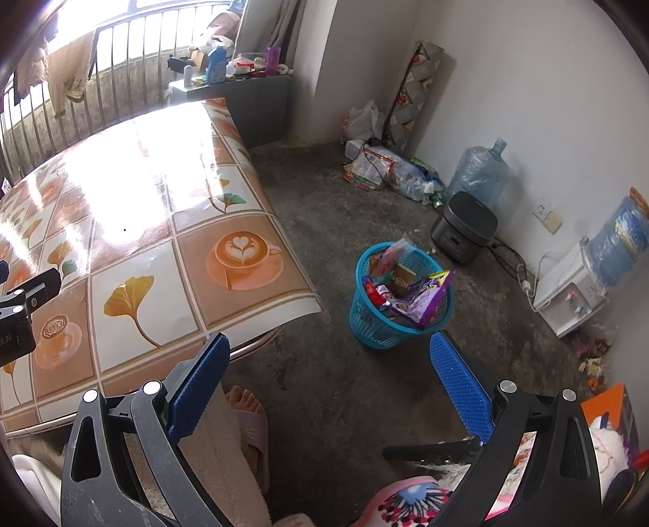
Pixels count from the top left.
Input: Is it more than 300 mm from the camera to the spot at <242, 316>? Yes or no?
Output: No.
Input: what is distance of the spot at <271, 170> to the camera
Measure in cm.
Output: About 110.4 cm.
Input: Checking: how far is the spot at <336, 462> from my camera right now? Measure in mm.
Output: Around 473 mm.
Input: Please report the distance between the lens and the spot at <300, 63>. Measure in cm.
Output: About 103.8 cm from the camera.
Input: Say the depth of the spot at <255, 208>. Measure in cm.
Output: Depth: 23.4 cm.
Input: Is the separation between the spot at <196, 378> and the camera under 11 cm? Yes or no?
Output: Yes.
